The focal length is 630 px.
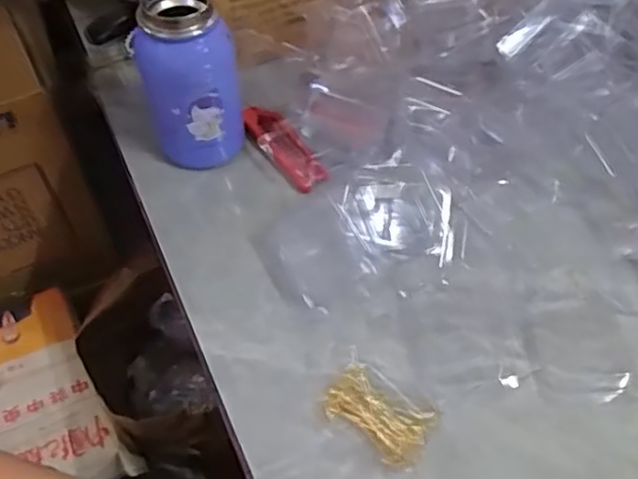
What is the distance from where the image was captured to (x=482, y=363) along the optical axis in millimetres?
439

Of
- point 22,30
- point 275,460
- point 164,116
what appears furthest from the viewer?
point 22,30

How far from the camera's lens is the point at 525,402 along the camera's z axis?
0.422m

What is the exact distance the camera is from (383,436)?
0.404 metres

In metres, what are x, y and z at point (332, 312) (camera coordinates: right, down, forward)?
(0.011, 0.054, 0.467)

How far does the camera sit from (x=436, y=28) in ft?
1.906

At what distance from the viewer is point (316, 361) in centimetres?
44.3

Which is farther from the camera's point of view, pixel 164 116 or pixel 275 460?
pixel 164 116

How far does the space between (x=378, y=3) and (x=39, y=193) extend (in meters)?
0.438

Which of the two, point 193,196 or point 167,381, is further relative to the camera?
point 167,381

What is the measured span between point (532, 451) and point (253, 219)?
0.888ft

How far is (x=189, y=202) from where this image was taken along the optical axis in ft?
1.789

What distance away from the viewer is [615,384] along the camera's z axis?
0.429m

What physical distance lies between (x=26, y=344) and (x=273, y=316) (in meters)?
0.433

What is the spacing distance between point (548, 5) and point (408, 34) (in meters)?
0.128

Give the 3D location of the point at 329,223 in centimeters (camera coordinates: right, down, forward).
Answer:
(0.9, -1.2, 50.1)

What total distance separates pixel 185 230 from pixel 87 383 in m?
0.317

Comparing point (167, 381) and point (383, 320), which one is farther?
point (167, 381)

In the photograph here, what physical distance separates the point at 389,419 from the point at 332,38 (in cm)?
40.4

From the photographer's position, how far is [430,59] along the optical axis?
1.964 feet

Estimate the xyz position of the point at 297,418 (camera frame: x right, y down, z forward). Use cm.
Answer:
(-1.3, 11.8, 42.1)

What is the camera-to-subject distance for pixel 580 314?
465 mm

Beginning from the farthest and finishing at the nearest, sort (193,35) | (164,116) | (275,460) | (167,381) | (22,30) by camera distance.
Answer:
(167,381)
(22,30)
(164,116)
(193,35)
(275,460)
